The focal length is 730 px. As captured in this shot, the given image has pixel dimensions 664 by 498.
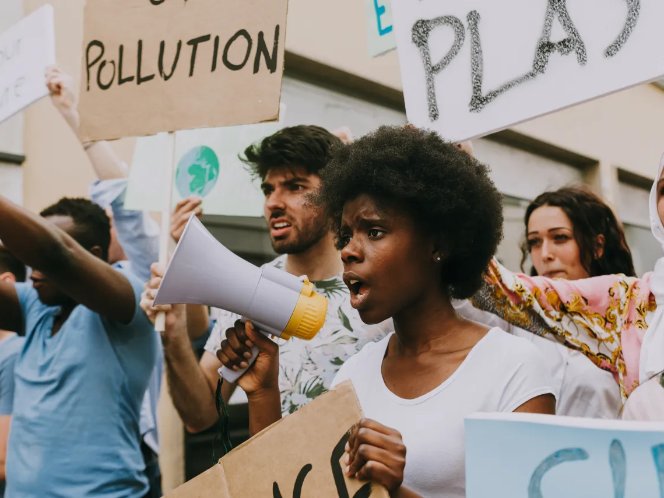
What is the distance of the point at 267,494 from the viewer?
4.07 ft

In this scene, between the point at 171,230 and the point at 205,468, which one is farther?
the point at 205,468

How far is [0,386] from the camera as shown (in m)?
2.47

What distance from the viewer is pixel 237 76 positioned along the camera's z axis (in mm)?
1816

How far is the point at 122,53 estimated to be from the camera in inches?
80.0

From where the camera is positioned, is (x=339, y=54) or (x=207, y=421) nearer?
(x=207, y=421)

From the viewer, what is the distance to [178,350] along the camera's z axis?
2007 millimetres

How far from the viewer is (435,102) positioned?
1.73 m

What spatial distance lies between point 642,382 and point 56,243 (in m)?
1.50

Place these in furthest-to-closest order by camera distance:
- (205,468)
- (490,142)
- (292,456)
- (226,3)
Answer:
1. (490,142)
2. (205,468)
3. (226,3)
4. (292,456)

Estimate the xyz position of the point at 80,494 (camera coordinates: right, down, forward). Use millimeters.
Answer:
(-710, 691, 2077)

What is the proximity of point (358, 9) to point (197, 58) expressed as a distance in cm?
317

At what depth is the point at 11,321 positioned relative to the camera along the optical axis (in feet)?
8.27

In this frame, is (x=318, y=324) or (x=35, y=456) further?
(x=35, y=456)

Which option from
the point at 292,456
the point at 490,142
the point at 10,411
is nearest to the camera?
the point at 292,456

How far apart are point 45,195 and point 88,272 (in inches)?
62.5

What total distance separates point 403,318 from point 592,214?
4.02 ft

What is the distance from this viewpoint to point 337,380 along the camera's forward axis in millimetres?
1613

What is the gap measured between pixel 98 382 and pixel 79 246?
0.42 m

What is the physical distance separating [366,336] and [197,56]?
0.85 m

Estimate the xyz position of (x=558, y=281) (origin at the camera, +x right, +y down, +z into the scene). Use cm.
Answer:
(57, 8, 183)

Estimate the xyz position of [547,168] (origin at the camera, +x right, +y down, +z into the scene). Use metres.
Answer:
(1.88, -0.70, 6.40)

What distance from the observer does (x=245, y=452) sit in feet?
4.17
